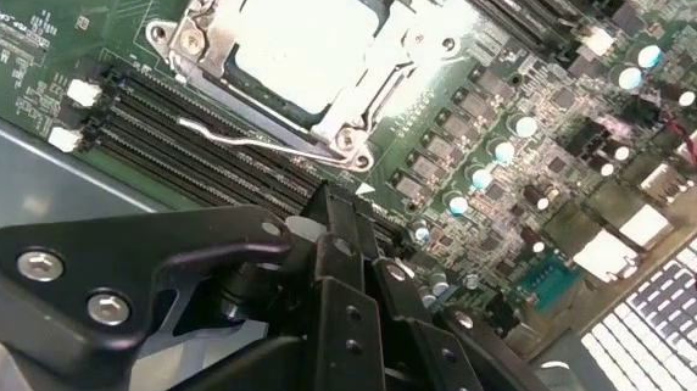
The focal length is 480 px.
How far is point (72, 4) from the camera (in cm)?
17.6
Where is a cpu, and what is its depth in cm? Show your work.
Pixel: (305, 33)
Edge pixels: (249, 0), (356, 72)
Size in the image = sqrt((356 - 249)**2 + (72 - 0)**2) = 129 px
True size ~ 4.7 cm
Distance from the camera = focal length * true size / size in the image = 480 * 4.7 / 129 = 17.5 cm
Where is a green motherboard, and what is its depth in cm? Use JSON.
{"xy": [28, 60], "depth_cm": 18.5}
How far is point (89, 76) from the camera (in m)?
0.17
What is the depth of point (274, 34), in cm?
17.5
